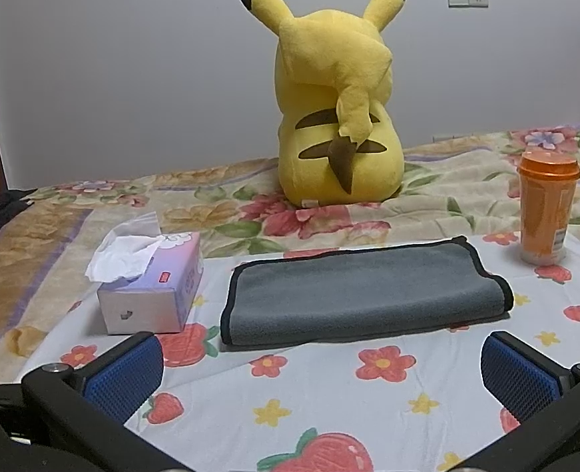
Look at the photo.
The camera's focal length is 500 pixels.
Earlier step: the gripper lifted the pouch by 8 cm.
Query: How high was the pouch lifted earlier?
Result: It was lifted by 8 cm.
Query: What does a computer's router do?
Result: Directs data between networks
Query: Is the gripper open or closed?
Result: Open
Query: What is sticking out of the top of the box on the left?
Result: A white tissue
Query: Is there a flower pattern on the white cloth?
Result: Yes, the white cloth has flowers on it.
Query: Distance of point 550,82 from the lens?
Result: 179 cm.
